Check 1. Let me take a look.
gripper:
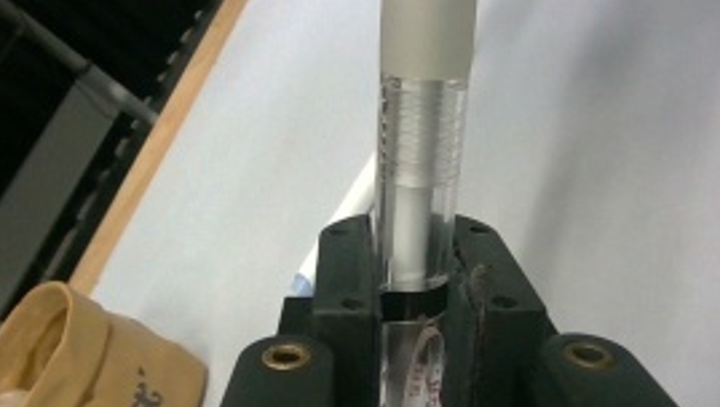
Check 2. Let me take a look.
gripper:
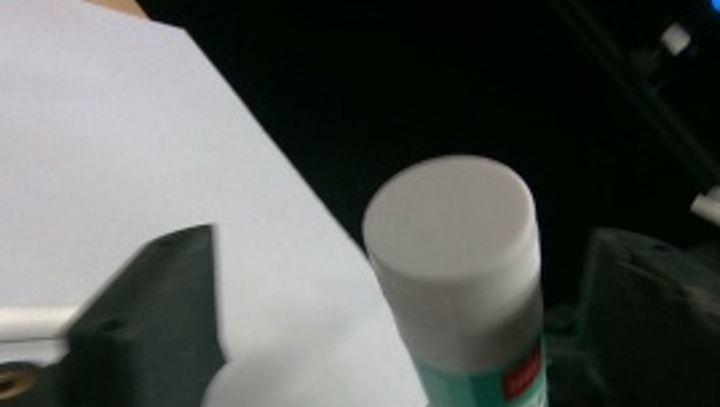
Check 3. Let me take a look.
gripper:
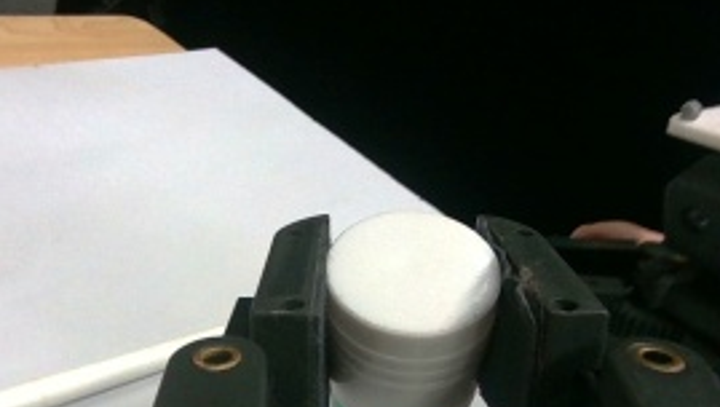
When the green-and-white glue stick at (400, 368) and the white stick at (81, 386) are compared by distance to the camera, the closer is the green-and-white glue stick.
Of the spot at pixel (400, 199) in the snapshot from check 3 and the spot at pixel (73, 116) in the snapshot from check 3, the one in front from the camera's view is the spot at pixel (73, 116) in the snapshot from check 3.
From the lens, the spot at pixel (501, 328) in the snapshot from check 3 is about 8.7cm away.
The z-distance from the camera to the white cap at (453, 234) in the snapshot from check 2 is 8.5cm.
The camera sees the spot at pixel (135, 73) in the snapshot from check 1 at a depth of 226.7cm.
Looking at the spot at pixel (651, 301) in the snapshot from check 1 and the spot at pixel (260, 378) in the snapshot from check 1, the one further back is the spot at pixel (651, 301) in the snapshot from check 1.
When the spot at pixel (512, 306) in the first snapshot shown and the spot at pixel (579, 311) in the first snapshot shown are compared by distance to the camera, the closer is the spot at pixel (512, 306) in the first snapshot shown.
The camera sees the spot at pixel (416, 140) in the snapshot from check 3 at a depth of 114.6cm.
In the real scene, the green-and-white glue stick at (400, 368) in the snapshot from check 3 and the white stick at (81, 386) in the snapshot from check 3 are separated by 18.9cm, point to point.
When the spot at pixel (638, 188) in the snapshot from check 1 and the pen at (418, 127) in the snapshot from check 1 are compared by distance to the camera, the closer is the pen at (418, 127) in the snapshot from check 1.
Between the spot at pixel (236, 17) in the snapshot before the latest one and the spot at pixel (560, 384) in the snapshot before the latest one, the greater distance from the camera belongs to the spot at pixel (236, 17) in the snapshot before the latest one.
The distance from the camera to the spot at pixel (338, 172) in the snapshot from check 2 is 116.4cm.
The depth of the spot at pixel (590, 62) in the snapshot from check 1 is 24.2cm.
